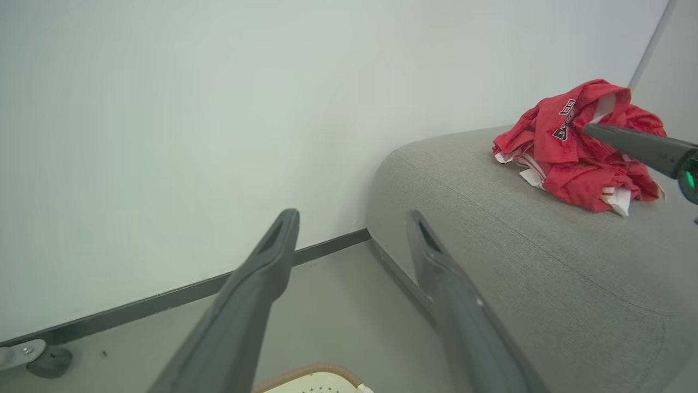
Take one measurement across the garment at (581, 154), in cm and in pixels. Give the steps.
Actual size ≈ 17.9 cm
Endpoints: (565, 200), (607, 82)
Size in the image = √((607 - 565)² + (200 - 82)²) = 125 px
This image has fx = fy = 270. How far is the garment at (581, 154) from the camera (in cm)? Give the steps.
Depth = focal length · actual size / size in the image = 270 · 17.9 / 125 = 38.7 cm
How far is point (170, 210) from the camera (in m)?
0.490
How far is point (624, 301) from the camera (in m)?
0.300
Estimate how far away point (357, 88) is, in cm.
55.2
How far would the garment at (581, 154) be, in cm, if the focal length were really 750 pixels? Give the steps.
Depth = focal length · actual size / size in the image = 750 · 17.9 / 125 = 107.4 cm
